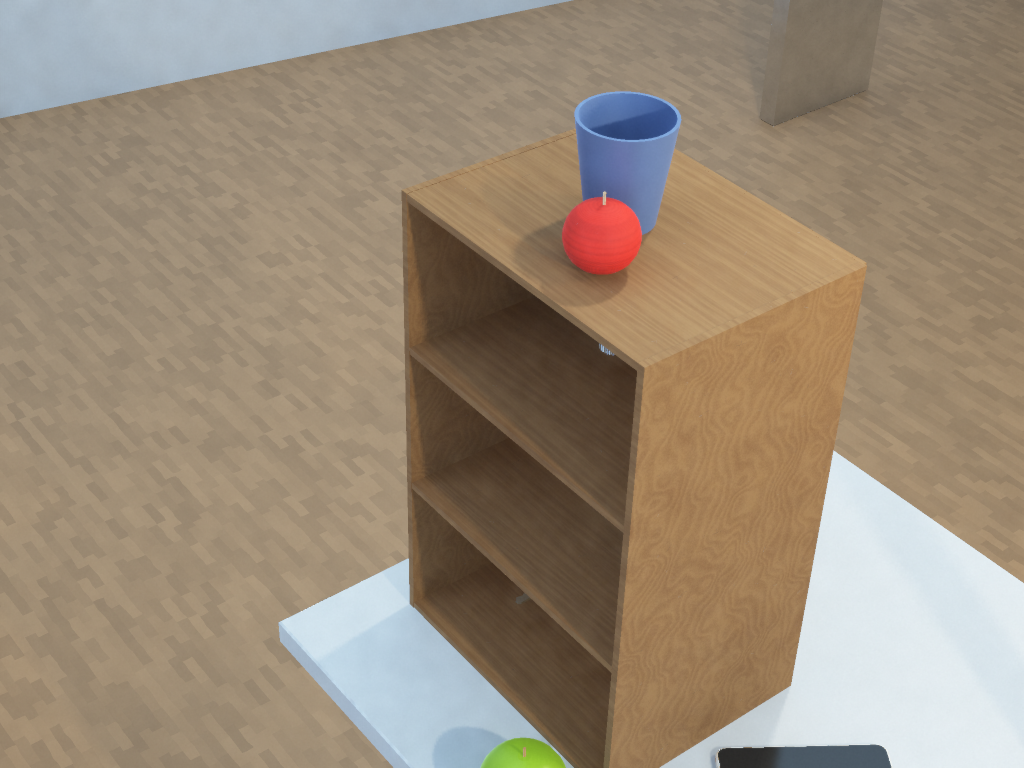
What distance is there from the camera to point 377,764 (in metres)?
2.33

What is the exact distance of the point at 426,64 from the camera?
161.10 inches

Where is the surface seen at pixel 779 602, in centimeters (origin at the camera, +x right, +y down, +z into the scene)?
(23.9, 19.5, 147.4)

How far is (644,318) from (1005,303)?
2262 mm

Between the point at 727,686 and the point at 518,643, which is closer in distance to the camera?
the point at 727,686

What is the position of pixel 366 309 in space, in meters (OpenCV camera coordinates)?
(-0.285, -0.146, 3.231)

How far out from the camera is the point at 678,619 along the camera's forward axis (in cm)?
137.8

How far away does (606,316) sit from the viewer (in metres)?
1.22

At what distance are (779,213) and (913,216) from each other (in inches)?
91.25

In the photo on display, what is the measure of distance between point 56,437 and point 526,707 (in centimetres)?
159.7

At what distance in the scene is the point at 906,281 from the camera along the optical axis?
3.36 meters

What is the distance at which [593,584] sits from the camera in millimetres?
1442

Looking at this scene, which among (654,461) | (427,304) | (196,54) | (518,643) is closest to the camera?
(654,461)

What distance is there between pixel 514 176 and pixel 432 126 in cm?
249.4

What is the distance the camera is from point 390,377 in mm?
3056

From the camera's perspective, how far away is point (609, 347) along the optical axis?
1200 millimetres

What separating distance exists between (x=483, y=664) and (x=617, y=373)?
1.097ft

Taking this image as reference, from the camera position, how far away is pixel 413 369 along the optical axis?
1.47 metres

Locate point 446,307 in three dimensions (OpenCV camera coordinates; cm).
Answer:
(-5.8, -6.7, 145.6)

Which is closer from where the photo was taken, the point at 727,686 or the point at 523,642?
the point at 727,686

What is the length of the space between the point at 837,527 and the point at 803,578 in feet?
0.94

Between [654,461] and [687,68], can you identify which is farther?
[687,68]

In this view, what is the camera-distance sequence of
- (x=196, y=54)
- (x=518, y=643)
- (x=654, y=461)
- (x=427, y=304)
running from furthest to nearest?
(x=196, y=54), (x=518, y=643), (x=427, y=304), (x=654, y=461)
